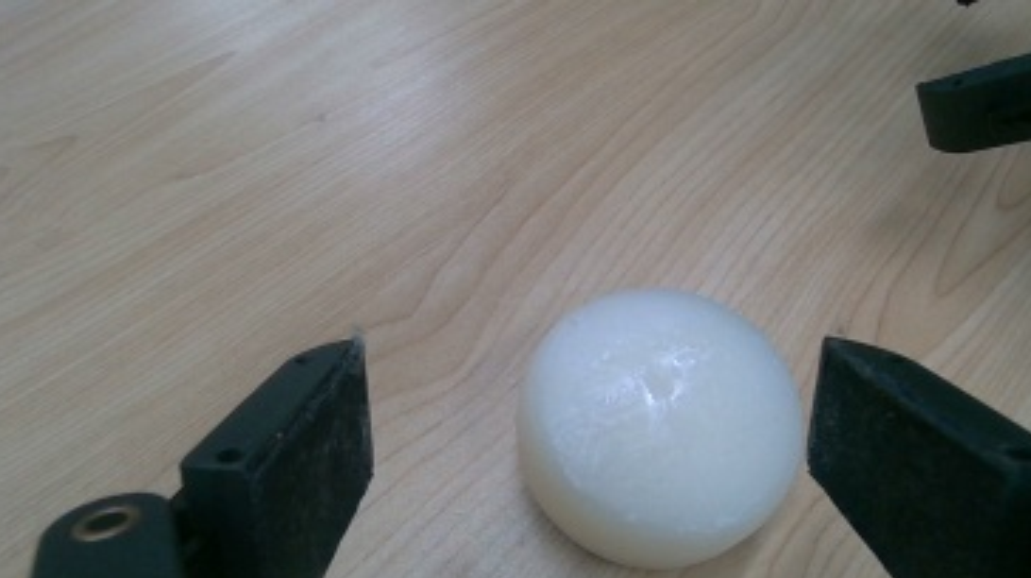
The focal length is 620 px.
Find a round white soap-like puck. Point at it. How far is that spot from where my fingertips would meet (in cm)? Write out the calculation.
Where the fingertips would meet: pixel (579, 381), depth: about 11.4 cm
Round white soap-like puck: pixel (661, 423), depth: about 13.2 cm
Ahead = object depth - fingertip depth = 13.2 - 11.4 = 1.8 cm
Right of the fingertips: about 1.9 cm
Down from the fingertips: about 1.0 cm
Total distance = sqrt(ahead^2 + right^2 + down^2) = sqrt(1.8^2 + 1.9^2 + 1.0^2) = 2.8 cm
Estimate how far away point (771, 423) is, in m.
0.13
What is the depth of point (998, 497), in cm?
6.4
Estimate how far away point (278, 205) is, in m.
0.22
